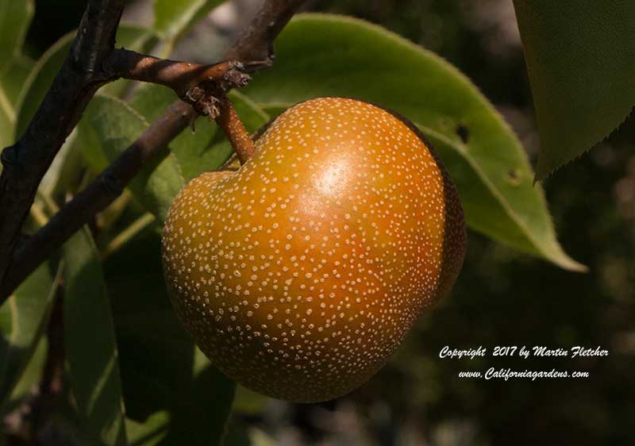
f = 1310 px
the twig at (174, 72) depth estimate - 10 in
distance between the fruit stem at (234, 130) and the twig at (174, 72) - 1 in
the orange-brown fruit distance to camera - 11 in
